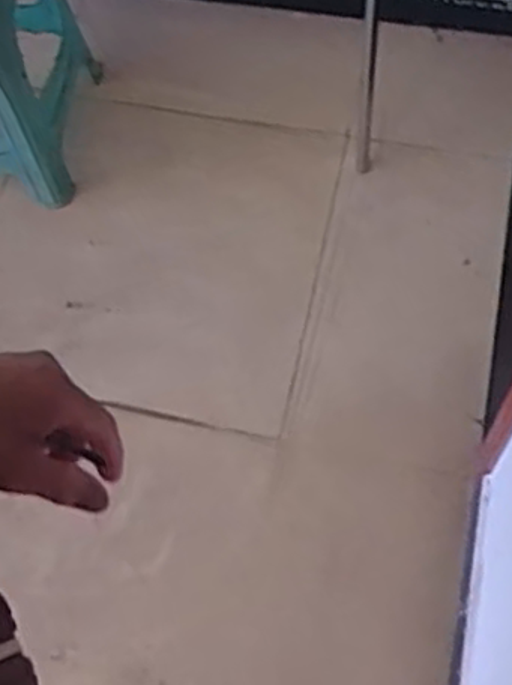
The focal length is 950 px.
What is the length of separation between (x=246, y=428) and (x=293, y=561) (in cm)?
20.4

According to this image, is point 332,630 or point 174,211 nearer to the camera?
point 332,630

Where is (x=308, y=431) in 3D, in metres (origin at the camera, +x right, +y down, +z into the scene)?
(0.078, 0.133, 1.440)

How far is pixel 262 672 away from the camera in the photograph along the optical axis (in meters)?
1.335

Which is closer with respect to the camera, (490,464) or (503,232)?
(490,464)

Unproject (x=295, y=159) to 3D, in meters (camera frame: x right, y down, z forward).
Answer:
(0.070, -0.324, 1.664)

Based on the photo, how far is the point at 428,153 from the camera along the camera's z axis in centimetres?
163.2

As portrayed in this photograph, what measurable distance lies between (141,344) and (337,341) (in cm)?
31.2

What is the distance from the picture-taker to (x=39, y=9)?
1.677 m

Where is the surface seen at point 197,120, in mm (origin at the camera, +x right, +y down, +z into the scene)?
(-108, -408, 1714)

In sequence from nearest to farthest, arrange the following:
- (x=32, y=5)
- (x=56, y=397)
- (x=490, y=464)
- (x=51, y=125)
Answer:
1. (x=56, y=397)
2. (x=490, y=464)
3. (x=51, y=125)
4. (x=32, y=5)

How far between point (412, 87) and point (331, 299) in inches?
17.46

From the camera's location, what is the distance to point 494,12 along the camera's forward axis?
1667 millimetres

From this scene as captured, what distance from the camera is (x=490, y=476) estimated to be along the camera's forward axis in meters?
1.304

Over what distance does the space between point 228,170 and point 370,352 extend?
1.384 feet

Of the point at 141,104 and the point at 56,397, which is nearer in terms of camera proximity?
the point at 56,397

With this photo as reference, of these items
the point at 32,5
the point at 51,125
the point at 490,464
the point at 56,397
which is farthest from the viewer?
the point at 32,5

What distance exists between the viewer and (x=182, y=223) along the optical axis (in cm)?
157.6

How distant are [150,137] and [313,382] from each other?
0.552 m

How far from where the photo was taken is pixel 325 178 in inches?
64.23

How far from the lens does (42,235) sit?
5.190 feet

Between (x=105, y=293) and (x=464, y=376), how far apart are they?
1.908 feet

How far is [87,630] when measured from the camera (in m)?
1.369
